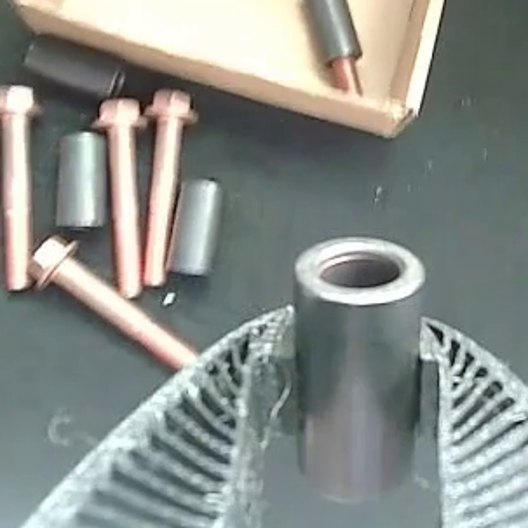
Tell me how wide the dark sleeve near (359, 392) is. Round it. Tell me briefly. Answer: roughly 0.02 m
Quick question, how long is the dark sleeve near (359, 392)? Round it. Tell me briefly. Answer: 0.04 m end to end.
